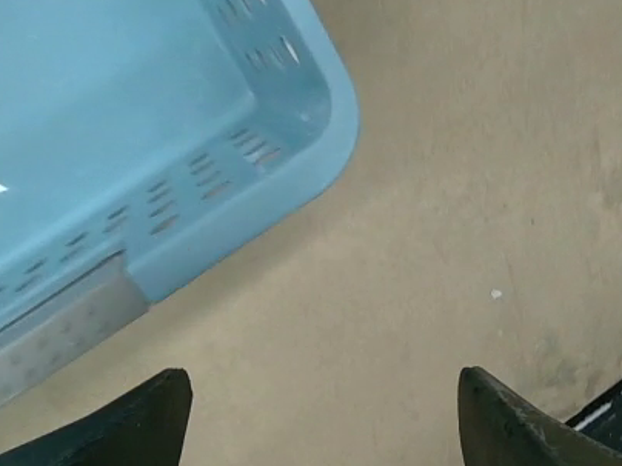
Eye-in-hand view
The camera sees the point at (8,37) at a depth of 22.6 cm.
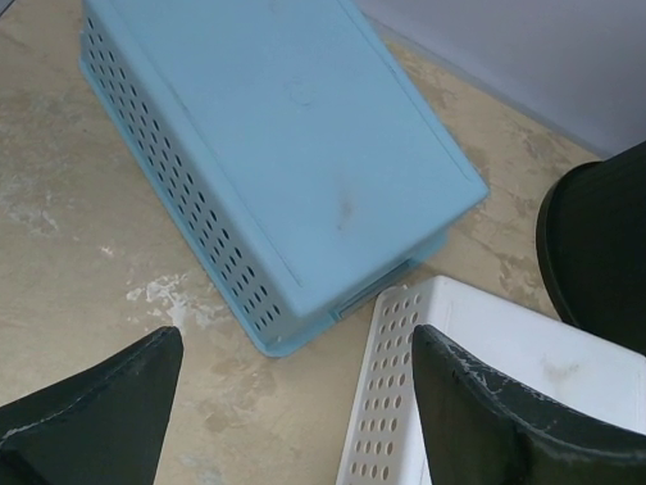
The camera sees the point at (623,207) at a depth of 41.9 cm.
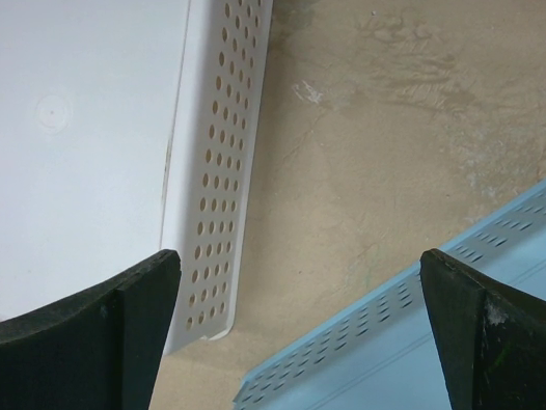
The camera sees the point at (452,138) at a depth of 27.1 cm.
